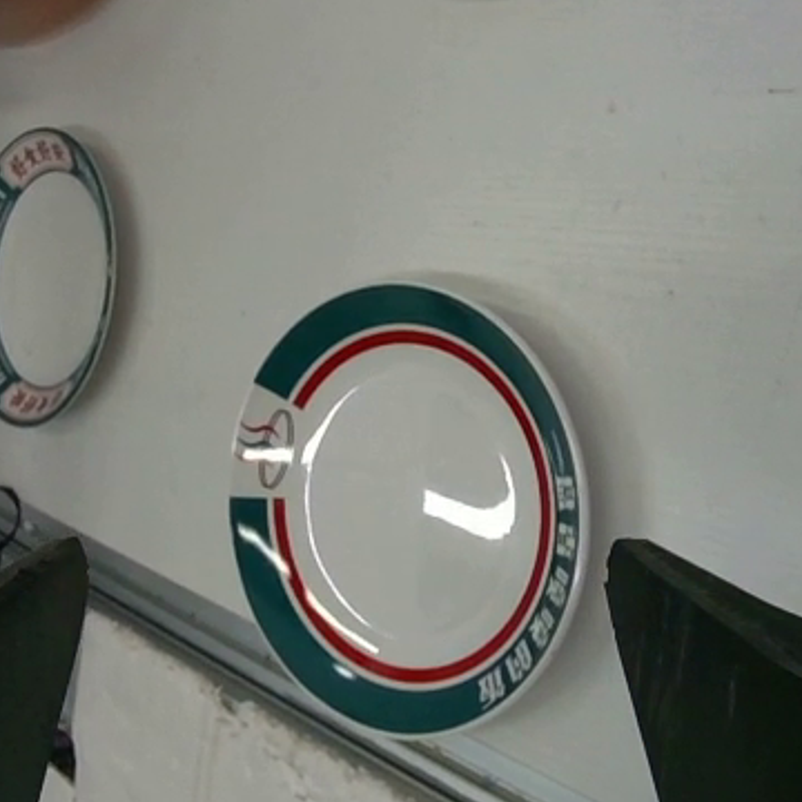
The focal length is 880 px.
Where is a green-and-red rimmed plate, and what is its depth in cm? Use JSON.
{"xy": [411, 515], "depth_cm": 39.7}
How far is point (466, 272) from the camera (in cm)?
37.8
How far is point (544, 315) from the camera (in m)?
0.354
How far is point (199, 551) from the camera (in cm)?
49.5
